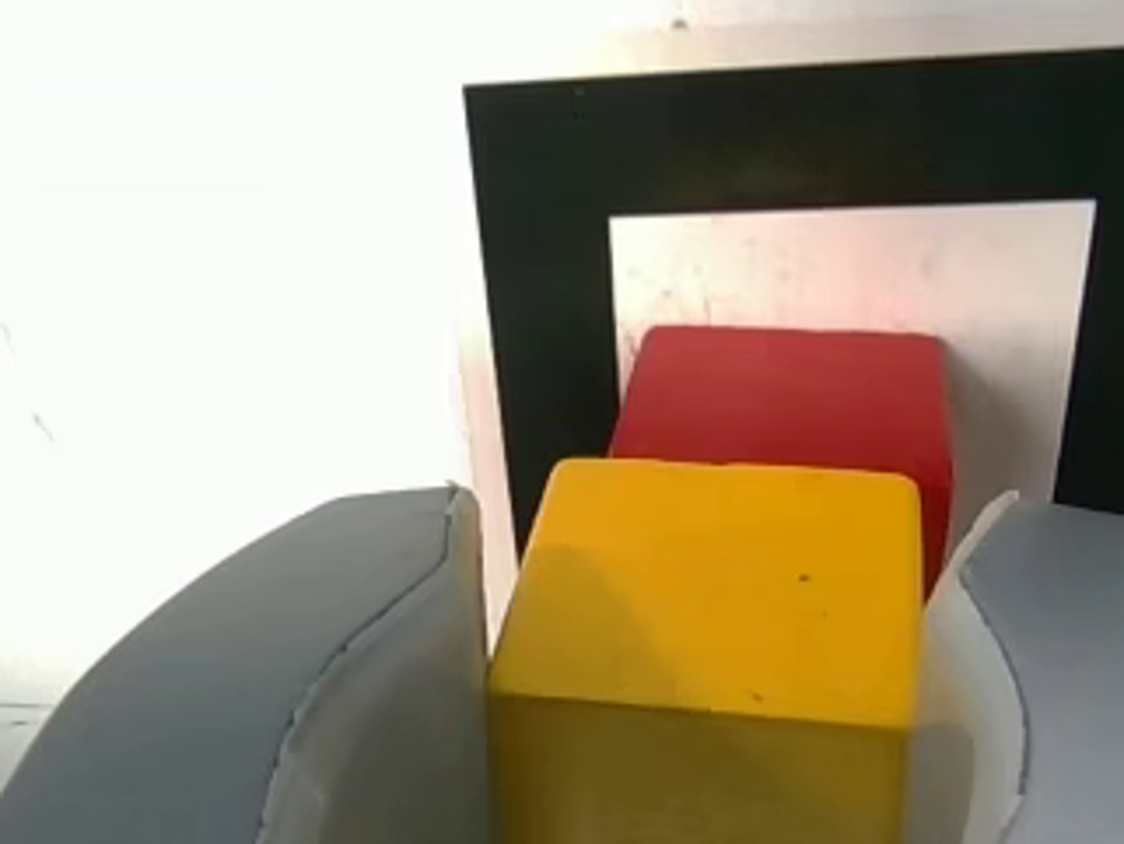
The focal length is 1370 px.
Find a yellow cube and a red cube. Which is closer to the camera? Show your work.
Yellow cube: at (702, 681), depth ≈ 11.4 cm
Red cube: at (716, 397), depth ≈ 17.1 cm
Comparison: 11.4 < 17.1
Answer: yellow cube
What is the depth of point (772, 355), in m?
0.180
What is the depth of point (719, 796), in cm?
11.4
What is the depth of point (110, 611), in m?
0.244
